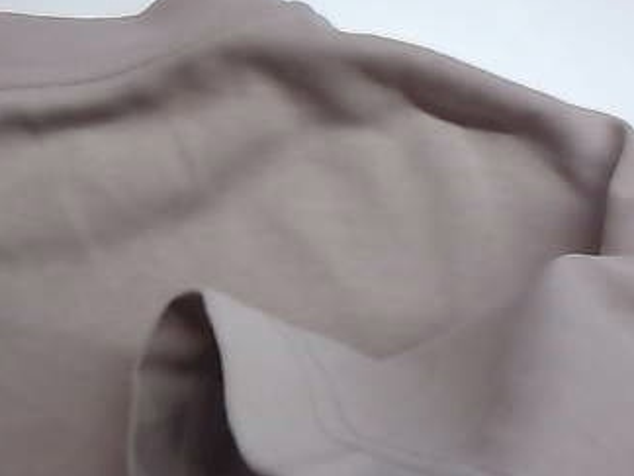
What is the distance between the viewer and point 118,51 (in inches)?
11.17

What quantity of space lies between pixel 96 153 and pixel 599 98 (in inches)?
5.98

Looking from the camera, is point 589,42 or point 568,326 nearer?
point 568,326

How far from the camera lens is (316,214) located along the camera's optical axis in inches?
10.51

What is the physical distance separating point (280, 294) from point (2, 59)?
120 mm

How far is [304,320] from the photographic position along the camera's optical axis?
0.258 metres

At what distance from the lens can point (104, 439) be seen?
253 mm

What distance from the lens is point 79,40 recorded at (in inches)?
11.31

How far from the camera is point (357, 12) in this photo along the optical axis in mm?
286

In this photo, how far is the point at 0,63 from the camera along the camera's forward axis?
286mm

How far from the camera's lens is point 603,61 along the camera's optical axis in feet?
0.910

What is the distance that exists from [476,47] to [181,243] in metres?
0.107

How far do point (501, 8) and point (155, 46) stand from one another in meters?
0.106

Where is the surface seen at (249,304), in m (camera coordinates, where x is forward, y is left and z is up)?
(0.261, 0.020, -0.020)

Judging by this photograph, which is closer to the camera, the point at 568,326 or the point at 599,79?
the point at 568,326

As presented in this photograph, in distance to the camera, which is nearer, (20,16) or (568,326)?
(568,326)

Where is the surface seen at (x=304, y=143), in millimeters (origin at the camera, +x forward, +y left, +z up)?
(272, 4, 28)

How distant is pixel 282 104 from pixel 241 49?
20mm

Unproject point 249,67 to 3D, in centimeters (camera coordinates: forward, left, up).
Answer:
(26.8, 2.0, 5.0)

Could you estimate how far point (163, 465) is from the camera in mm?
237
